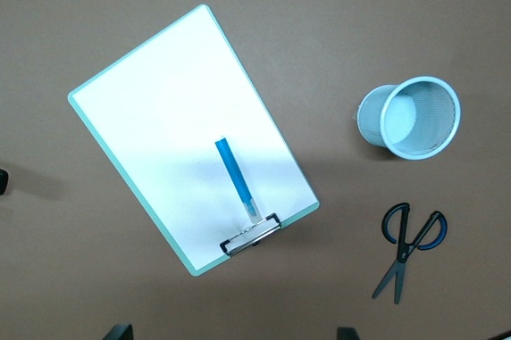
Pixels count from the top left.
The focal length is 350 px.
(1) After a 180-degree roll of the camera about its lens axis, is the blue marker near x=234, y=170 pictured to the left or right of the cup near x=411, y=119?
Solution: right
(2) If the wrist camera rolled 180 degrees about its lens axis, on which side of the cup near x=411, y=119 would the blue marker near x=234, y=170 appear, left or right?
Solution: right
